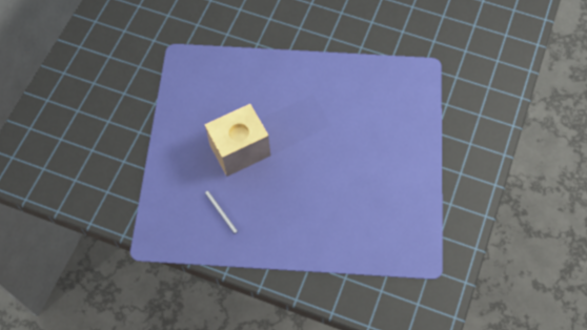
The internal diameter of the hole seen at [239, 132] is 1 inch.
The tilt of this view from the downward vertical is 25°.
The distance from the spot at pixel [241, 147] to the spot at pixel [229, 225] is 4 inches.
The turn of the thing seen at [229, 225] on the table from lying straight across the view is 55°.
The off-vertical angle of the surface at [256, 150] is 0°.
